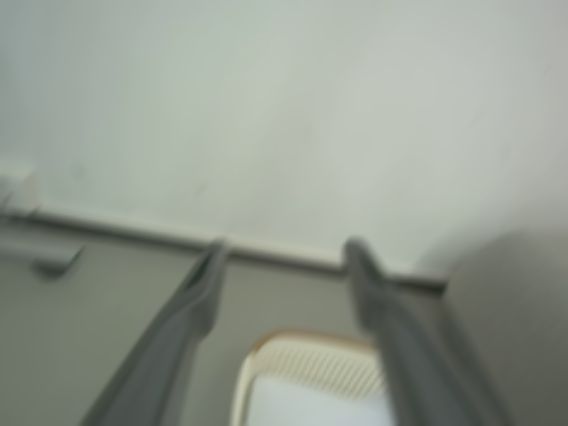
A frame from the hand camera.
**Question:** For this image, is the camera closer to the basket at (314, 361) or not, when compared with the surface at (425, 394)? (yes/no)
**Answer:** no

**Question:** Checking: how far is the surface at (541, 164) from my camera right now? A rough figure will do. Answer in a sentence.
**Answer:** The camera sees the surface at (541, 164) at a depth of 645 millimeters.

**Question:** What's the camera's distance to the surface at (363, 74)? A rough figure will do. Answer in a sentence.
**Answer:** The range from the camera to the surface at (363, 74) is 543 millimeters.

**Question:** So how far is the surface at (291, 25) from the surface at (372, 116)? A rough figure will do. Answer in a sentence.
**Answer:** The straight-line distance between the surface at (291, 25) and the surface at (372, 116) is 224 millimeters.

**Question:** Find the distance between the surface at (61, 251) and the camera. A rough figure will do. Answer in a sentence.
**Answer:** Judging by eye, the surface at (61, 251) is 567 millimeters from the camera.

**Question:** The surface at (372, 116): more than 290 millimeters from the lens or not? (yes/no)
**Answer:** yes

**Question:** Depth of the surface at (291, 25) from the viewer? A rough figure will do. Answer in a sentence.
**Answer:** From where the picture was taken, the surface at (291, 25) is about 501 millimeters away.

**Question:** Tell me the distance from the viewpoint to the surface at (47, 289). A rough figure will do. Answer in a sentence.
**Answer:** The photo places the surface at (47, 289) at a depth of 573 millimeters.

